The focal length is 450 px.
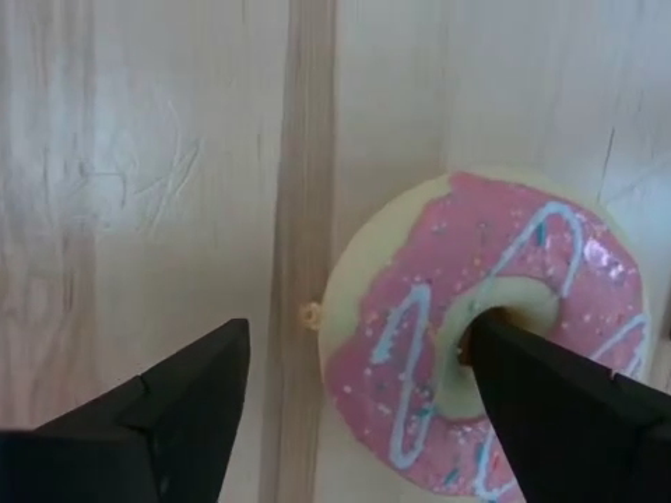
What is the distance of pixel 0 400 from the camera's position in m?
0.113

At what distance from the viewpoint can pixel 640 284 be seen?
103 mm

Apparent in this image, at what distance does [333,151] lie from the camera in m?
0.116

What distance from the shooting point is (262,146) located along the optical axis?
0.370ft

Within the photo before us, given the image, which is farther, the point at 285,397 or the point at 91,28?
the point at 285,397

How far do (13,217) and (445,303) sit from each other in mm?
102

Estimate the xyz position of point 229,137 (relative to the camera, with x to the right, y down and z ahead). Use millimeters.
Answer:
(-26, -28, 111)

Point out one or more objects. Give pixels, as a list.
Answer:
- ring doughnut (400,324)

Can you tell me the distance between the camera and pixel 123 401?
0.208 feet

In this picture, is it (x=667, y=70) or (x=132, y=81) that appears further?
(x=667, y=70)

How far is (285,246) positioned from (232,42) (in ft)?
0.168

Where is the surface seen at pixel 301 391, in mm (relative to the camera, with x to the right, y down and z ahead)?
(-10, 40, 128)

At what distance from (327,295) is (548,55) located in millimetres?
87

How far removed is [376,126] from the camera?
11.7 cm

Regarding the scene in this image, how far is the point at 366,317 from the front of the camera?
0.095 metres

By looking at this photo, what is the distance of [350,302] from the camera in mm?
99

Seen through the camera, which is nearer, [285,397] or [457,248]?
[457,248]
